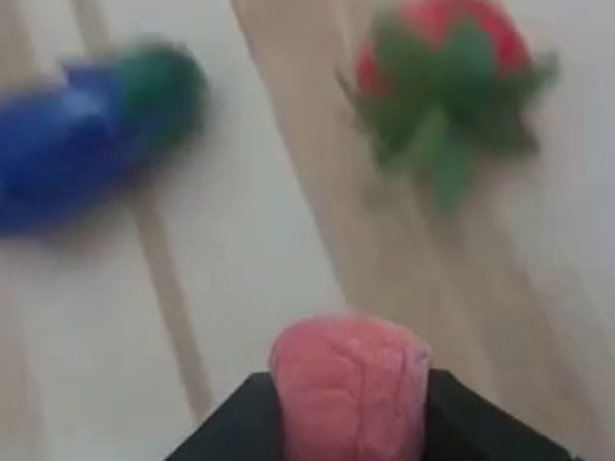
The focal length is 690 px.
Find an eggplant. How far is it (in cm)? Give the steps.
Pixel: (28, 158)
Edge pixels: (43, 85), (92, 206)
Apparent span = √((92 − 43)² + (206 − 85)²) = 131 px
Real span ≈ 3.0 cm
Depth = focal length × real span ÷ apparent span = 690 × 3.0 ÷ 131 = 15.8 cm
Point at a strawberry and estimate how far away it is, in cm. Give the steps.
Pixel: (449, 74)
Edge pixels: (377, 162), (513, 26)
Apparent span = √((513 − 377)² + (162 − 26)²) = 192 px
Real span ≈ 3.3 cm
Depth = focal length × real span ÷ apparent span = 690 × 3.3 ÷ 192 = 11.9 cm
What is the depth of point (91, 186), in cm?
16.1
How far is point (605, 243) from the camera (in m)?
0.127
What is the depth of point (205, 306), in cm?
16.1
